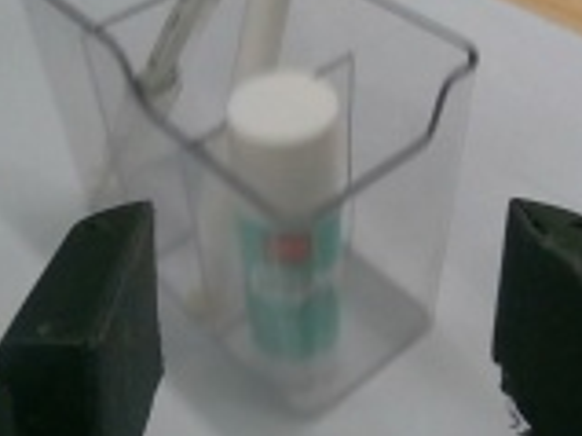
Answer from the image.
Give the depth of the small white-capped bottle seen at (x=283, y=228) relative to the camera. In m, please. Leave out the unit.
0.18

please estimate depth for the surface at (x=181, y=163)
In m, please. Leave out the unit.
0.20

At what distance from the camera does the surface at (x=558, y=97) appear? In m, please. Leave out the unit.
0.33

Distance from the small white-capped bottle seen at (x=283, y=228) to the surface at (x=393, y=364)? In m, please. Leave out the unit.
0.09

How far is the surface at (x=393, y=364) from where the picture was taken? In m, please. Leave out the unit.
0.24

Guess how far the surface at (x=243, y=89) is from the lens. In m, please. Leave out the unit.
0.22

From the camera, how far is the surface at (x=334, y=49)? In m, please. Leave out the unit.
0.22

